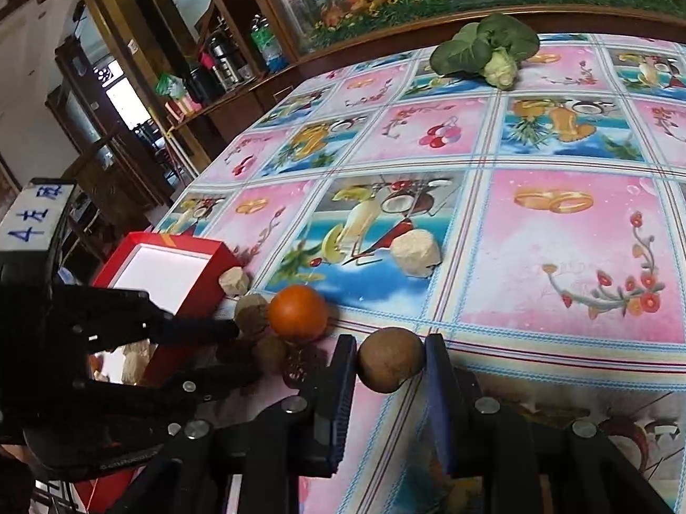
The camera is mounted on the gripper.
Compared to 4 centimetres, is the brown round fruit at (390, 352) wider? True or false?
False
